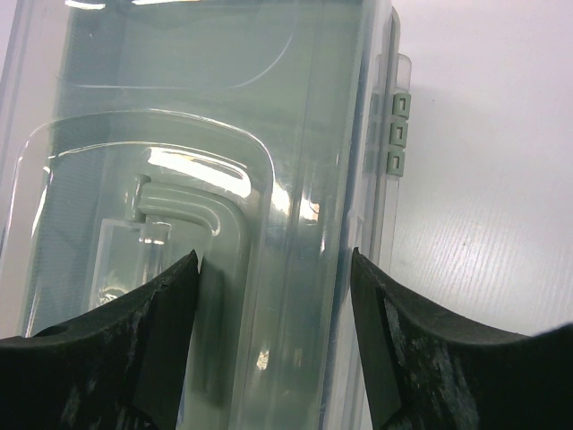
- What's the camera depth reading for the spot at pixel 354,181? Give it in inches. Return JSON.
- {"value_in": 6.0}
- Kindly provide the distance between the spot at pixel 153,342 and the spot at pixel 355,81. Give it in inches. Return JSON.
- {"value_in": 5.4}
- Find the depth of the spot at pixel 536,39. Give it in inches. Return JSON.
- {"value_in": 12.4}
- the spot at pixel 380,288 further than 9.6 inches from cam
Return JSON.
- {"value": false}
